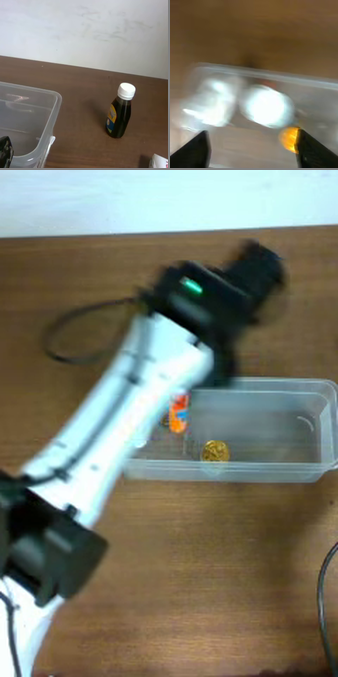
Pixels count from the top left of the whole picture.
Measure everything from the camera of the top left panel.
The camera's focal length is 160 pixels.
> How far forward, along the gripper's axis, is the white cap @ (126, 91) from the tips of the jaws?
That'd be 19.0 cm.
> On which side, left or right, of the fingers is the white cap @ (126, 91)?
right
